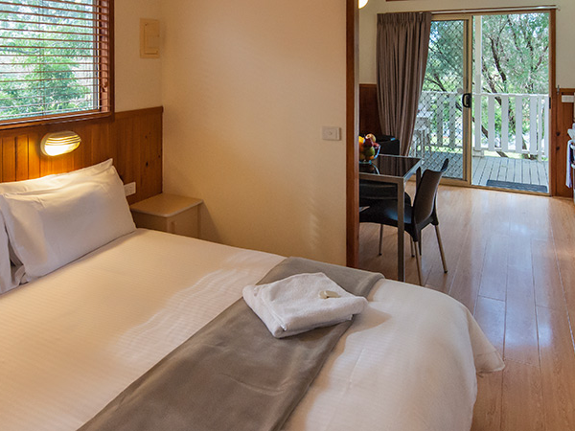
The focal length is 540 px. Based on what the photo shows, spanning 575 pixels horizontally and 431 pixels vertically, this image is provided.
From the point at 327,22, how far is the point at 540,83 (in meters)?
5.09

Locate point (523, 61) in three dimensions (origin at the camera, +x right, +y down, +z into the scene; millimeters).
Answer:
(3108, -2024, 7071)

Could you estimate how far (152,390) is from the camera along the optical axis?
155 cm

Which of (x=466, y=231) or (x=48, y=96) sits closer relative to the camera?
(x=48, y=96)

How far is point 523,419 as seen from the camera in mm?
2340

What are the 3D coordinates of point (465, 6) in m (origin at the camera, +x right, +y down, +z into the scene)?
(2.05, -2.41, 6.19)

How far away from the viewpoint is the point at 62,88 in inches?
120

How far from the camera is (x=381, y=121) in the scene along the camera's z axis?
6805mm

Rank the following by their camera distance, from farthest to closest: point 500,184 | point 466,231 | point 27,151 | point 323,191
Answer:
point 500,184 → point 466,231 → point 323,191 → point 27,151

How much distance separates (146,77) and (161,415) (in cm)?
266

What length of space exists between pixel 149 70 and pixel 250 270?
180 cm

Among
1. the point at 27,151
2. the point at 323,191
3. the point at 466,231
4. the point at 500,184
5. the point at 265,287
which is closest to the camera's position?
the point at 265,287

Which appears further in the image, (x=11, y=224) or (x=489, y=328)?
(x=489, y=328)

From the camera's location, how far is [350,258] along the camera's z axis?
338 centimetres

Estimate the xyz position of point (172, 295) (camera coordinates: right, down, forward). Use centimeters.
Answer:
(-49, 34, 228)

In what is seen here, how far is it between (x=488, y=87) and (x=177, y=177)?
17.3ft

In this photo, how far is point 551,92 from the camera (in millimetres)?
5976

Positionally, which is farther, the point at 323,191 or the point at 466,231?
the point at 466,231

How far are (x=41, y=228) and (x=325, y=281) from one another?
4.51 ft

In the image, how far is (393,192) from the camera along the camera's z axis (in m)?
3.55

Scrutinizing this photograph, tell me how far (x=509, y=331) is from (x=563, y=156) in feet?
12.3

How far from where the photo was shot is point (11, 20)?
8.75ft

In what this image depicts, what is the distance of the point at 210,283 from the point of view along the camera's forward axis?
7.84ft
